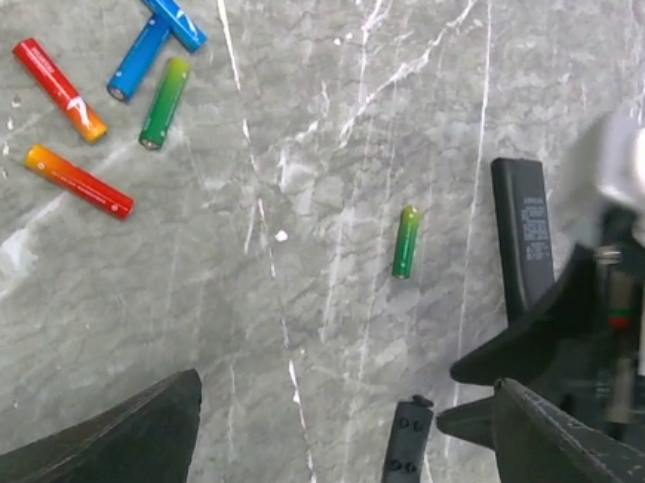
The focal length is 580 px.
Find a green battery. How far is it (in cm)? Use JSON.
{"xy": [171, 86], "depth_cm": 26.2}
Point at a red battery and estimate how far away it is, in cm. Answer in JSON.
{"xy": [30, 52], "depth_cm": 22.7}
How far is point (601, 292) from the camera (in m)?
0.223
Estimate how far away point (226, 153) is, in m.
0.286
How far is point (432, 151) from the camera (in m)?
0.374
